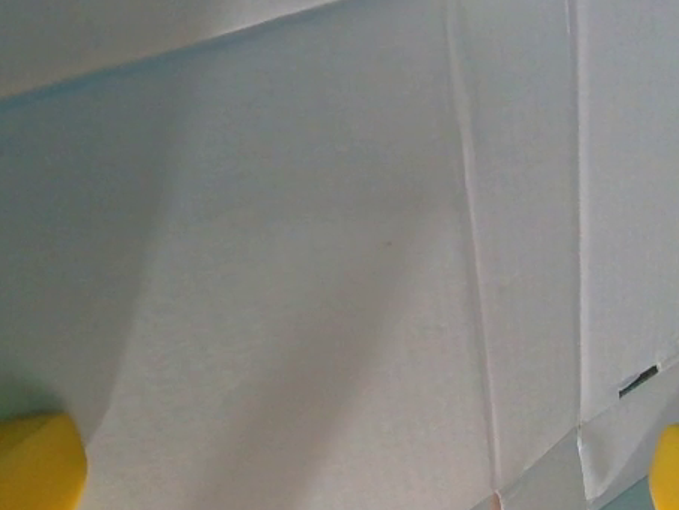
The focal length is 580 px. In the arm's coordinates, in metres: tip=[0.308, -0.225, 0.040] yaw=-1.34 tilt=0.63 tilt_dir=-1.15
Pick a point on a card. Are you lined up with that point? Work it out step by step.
Card: at (252, 210)
Spot straight below the gripper: (279, 368)
Gap right in the image ≈ -0.003 m
Gap up in the image ≈ 0.034 m
Image right, in the arm's axes = (cos(yaw), sin(yaw)) = (cos(-1.34), sin(-1.34)) = (0.229, -0.973)
Image up, in the arm's axes = (-sin(yaw), cos(yaw)) = (0.973, 0.229)
Move = gap right × image right + gap up × image up = -0.003 × (0.229, -0.973) + 0.034 × (0.973, 0.229) = (0.032, 0.011) m
New position = tip + move = (0.308, -0.225) + (0.032, 0.011) = (0.340, -0.214) m
Length of the move = √(0.032² + 0.011²) = 0.034 m
Lined up (within 0.02 m)? 0.034 ≥ 0.02, so no
